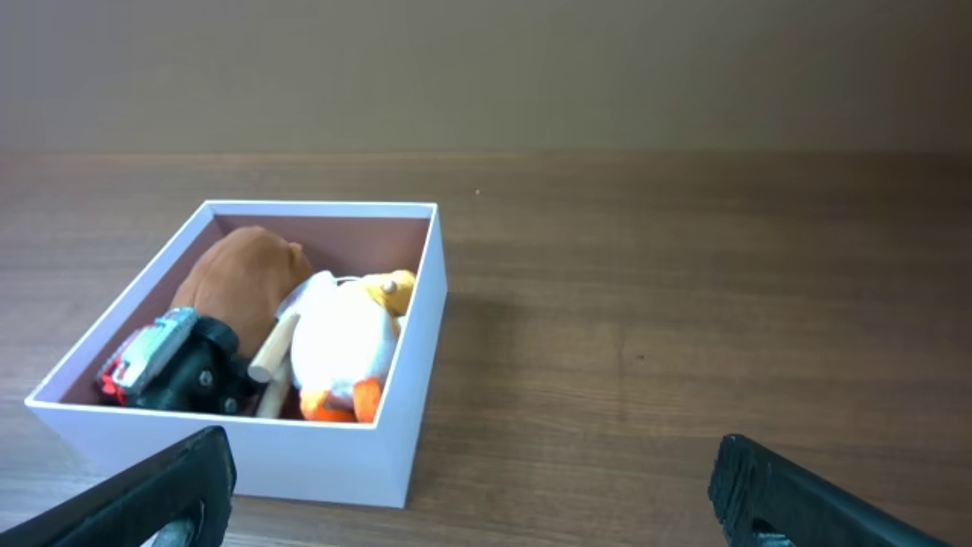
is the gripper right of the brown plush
yes
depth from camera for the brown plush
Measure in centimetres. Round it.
Somewhere near 34 cm.
